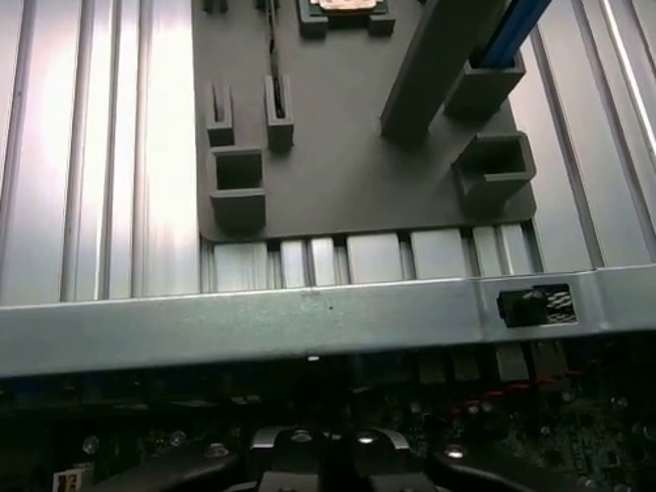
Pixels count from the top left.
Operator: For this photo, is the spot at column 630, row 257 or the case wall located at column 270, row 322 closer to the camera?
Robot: the case wall located at column 270, row 322
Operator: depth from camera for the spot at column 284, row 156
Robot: 33.1 cm
